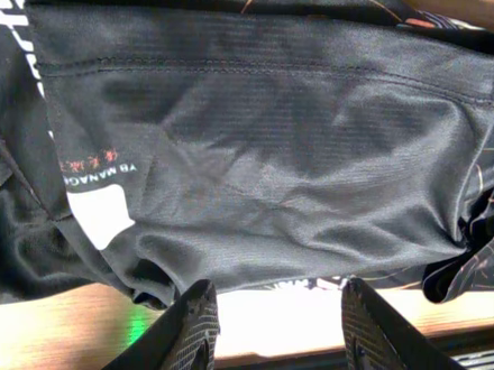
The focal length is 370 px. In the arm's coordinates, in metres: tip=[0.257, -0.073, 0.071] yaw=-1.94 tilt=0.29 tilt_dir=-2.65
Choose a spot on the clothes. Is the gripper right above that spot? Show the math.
Clothes: pixel (277, 158)
Going straight down, the gripper lands at: (239, 139)
Gap right in the picture ≈ 0.016 m
Gap up in the picture ≈ -0.010 m
Picture right, in the arm's axes = (cos(yaw), sin(yaw)) = (cos(-1.94), sin(-1.94)) = (-0.361, -0.933)
Picture up, in the arm's axes = (-sin(yaw), cos(yaw)) = (0.933, -0.361)
Move = gap right * picture right + gap up * picture up = 0.016 * (-0.361, -0.933) + (-0.010) * (0.933, -0.361) = (-0.015, -0.011) m
New position = tip + move = (0.257, -0.073) + (-0.015, -0.011) = (0.242, -0.084) m
Length of the move = sqrt((-0.015)^2 + (-0.011)^2) = 0.019 m
Lined up (within 0.02 m)? 0.019 < 0.02, so yes
